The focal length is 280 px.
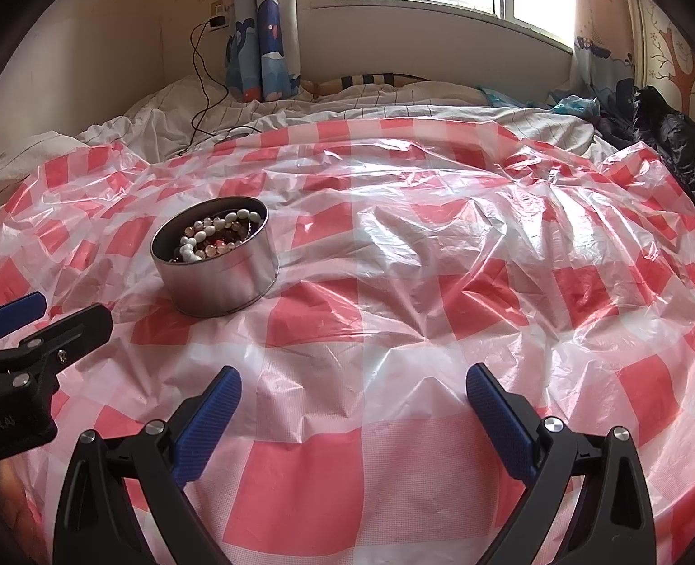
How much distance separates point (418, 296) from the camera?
0.578 ft

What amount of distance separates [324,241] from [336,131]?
32.0 centimetres

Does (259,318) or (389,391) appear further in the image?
(259,318)

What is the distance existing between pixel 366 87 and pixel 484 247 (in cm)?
79.7

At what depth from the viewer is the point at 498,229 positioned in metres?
0.20

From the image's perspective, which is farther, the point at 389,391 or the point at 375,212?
the point at 375,212

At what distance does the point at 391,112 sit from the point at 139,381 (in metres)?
0.68

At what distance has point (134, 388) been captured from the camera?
133 mm

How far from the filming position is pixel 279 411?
12.1 centimetres

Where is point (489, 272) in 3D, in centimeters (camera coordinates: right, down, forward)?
(9.6, -0.7, 17.2)

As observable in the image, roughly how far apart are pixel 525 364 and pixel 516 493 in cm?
7.0

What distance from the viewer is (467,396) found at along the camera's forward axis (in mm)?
107

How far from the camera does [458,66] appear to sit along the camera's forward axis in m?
0.74

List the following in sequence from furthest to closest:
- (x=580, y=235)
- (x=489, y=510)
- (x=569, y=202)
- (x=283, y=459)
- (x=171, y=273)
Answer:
(x=569, y=202) > (x=580, y=235) > (x=171, y=273) > (x=283, y=459) > (x=489, y=510)

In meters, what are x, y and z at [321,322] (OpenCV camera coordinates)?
(-0.015, 0.023, 0.158)

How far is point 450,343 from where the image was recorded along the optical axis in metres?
0.15

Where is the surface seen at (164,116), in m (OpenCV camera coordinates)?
(-0.496, -0.454, 0.530)

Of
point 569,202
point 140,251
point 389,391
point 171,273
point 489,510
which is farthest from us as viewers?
point 569,202

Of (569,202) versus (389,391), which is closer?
(389,391)

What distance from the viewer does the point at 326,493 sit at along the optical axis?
79mm

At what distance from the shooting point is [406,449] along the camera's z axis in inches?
3.54

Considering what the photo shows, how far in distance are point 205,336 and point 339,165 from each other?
295mm

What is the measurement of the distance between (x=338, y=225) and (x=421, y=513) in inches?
8.38
